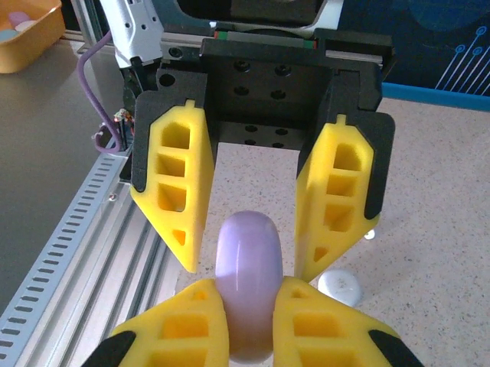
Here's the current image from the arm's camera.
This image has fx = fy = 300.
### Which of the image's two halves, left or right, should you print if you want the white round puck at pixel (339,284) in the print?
right

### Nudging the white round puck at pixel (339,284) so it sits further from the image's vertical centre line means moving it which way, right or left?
right

